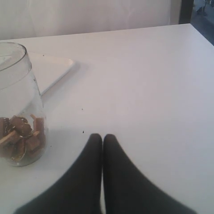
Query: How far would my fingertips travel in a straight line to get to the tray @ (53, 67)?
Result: 0.441 meters.
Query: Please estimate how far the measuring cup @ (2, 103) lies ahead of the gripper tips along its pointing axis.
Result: 0.116 meters.
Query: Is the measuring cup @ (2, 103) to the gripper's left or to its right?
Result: Left.
